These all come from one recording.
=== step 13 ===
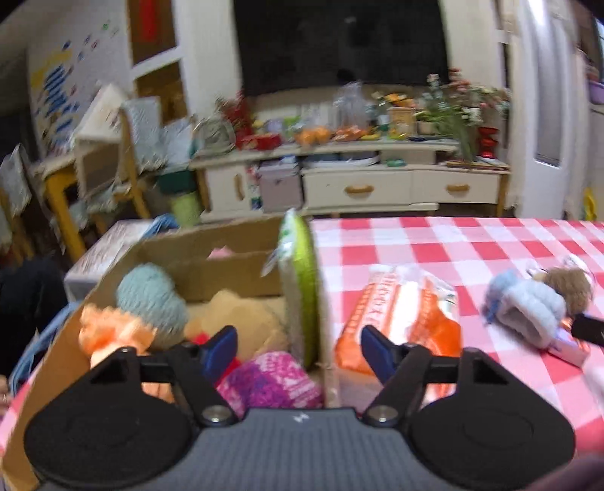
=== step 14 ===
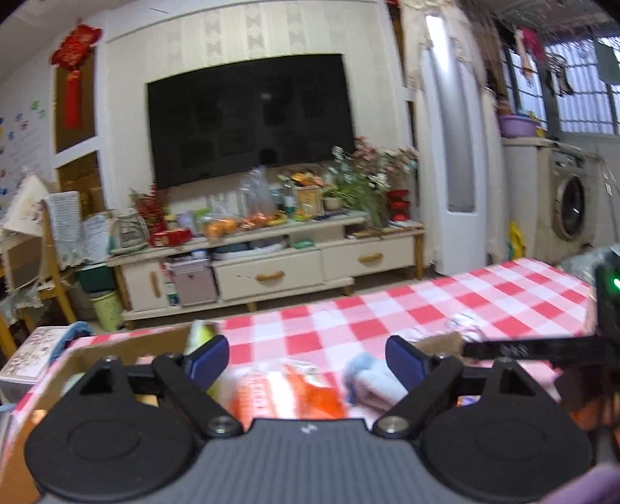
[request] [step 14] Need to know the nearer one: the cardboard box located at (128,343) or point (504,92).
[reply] the cardboard box located at (128,343)
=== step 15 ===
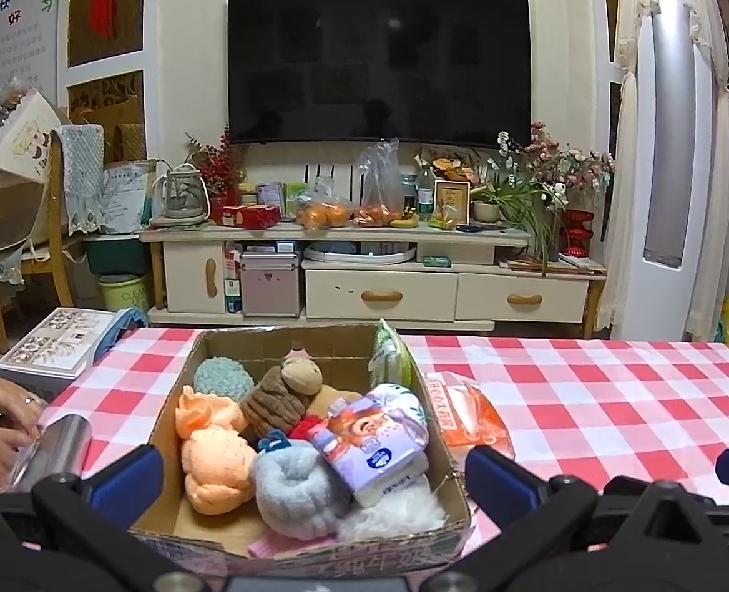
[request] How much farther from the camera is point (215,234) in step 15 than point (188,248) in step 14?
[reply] 0.219 m
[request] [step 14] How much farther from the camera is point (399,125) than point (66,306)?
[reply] 0.382 m
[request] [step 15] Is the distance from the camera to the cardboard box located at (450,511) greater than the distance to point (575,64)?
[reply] no
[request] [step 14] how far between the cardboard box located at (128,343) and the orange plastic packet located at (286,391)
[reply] 0.197 m
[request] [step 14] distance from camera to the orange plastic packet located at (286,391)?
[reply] 0.222 m
